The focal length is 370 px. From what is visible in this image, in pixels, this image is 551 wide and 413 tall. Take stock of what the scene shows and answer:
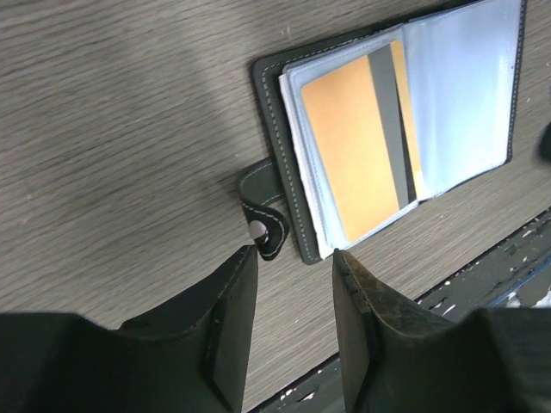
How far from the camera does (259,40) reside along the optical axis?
0.147 m

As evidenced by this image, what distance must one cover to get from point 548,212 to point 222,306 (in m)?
0.320

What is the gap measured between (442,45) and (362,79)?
0.050 meters

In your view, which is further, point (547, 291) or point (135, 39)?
point (547, 291)

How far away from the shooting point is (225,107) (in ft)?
0.498

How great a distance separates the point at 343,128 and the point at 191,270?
0.312 feet

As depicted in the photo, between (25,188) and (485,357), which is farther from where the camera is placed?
(25,188)

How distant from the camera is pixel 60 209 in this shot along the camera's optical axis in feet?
0.465

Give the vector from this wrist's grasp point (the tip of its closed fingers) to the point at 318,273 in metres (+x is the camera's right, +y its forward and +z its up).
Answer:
(0.018, 0.060, -0.019)

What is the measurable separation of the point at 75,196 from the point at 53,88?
0.127 feet

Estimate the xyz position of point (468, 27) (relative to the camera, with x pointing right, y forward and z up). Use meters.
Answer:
(0.094, 0.175, 0.088)

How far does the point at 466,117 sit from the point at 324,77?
0.314 ft

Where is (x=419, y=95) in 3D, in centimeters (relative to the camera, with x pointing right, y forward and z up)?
(7.1, 17.7, 5.4)

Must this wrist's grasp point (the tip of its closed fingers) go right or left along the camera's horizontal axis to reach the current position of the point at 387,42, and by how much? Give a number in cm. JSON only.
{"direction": "right", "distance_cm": 4.3}

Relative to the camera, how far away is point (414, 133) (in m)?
0.184

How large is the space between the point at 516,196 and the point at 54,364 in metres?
0.307

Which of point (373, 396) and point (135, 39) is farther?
point (135, 39)

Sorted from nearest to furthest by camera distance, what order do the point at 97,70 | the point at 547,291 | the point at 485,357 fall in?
the point at 485,357 < the point at 97,70 < the point at 547,291

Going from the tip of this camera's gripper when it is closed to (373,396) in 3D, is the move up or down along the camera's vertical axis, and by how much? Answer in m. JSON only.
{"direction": "down", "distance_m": 0.017}

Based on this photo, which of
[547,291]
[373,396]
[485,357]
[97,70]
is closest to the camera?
[485,357]

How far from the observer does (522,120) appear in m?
0.234

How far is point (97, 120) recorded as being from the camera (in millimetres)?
135

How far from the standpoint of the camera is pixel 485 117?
0.202m

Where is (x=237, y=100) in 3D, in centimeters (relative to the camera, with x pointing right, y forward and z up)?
(-1.5, 15.3, 4.3)

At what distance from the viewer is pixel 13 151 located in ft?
0.422

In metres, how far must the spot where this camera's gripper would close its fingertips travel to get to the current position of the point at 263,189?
0.037

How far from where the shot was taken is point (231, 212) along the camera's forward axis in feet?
0.564
